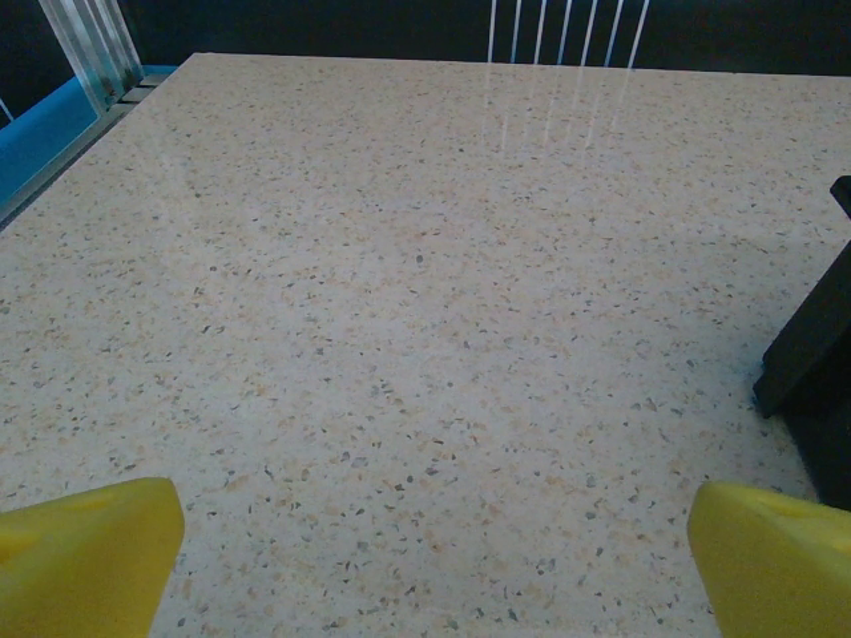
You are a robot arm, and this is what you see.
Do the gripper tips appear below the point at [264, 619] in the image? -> no
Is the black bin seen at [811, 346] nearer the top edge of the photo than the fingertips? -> yes
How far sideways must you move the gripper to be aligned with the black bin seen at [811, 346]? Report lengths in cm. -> right: 12
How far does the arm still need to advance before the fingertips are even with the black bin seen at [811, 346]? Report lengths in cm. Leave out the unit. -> 8
